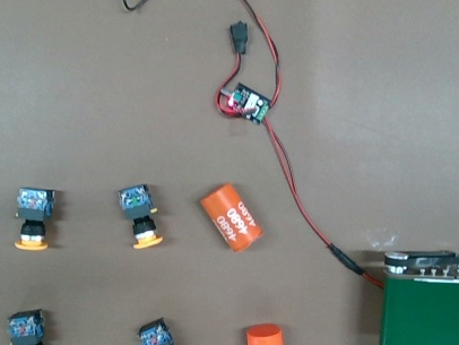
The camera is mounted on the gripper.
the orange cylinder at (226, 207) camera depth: 541 mm
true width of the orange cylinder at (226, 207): 45 mm
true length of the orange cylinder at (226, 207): 80 mm
